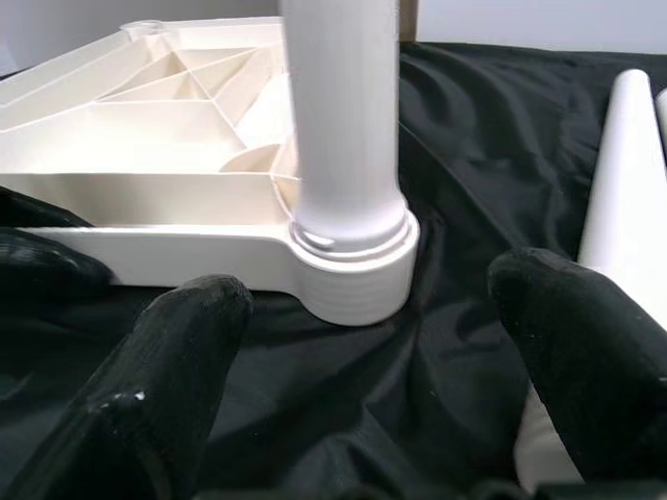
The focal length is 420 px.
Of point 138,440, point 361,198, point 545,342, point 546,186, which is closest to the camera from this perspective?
point 138,440

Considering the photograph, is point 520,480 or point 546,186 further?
point 546,186

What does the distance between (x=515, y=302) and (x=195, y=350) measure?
0.213 ft

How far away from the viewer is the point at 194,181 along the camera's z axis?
0.166m

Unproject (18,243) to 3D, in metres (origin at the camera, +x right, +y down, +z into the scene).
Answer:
(-0.113, -0.001, 0.149)

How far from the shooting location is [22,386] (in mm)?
143

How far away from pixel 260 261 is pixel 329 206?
1.55 inches

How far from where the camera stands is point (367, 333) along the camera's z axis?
15.6 cm

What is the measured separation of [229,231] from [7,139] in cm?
13.1

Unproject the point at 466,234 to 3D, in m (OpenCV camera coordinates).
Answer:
(0.062, -0.005, 0.197)

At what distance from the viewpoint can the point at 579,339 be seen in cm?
7.0

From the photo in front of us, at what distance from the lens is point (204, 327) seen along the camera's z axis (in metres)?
0.076

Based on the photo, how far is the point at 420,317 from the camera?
0.160 m

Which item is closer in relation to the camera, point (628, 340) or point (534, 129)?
point (628, 340)

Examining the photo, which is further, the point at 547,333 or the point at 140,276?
the point at 140,276

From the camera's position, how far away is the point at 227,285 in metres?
0.095

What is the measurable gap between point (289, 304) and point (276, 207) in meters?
0.039

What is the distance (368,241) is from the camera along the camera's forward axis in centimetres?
14.1

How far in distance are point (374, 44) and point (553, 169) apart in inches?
7.23

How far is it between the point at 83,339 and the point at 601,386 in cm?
16.8

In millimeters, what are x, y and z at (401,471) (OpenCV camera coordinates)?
(18, 60, 111)

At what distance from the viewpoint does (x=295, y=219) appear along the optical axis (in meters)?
0.151

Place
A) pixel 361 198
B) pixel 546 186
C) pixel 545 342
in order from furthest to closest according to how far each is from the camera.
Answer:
pixel 546 186, pixel 361 198, pixel 545 342
